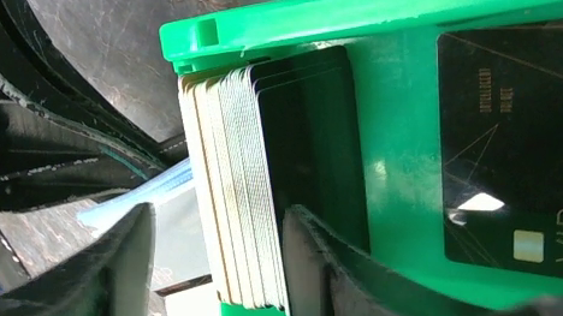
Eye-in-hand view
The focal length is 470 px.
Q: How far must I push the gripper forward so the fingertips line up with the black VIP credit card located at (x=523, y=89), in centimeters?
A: 2.8 cm
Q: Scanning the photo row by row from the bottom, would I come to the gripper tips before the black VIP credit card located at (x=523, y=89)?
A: yes
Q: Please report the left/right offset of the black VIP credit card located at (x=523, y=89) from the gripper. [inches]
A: right: 3.8 in
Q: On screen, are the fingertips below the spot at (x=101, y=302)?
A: no
